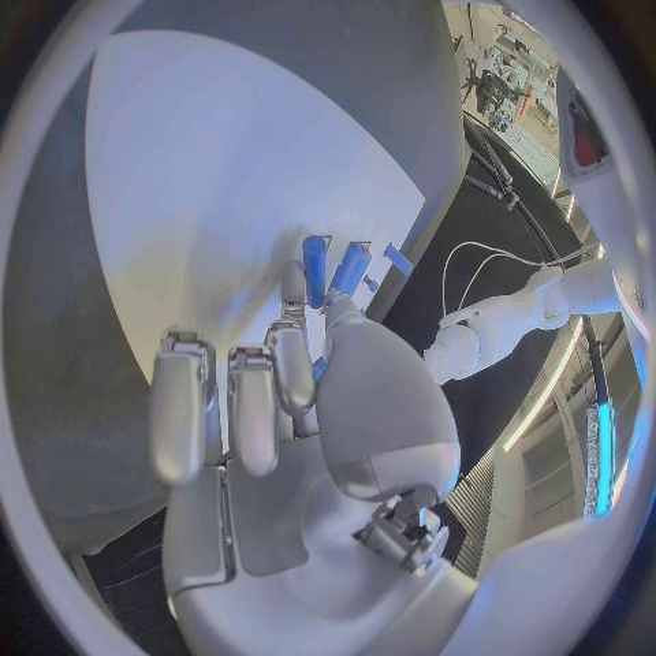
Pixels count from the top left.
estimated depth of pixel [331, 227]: 14.0 centimetres
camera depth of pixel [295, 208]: 10.5 centimetres
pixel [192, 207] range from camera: 6.1 centimetres
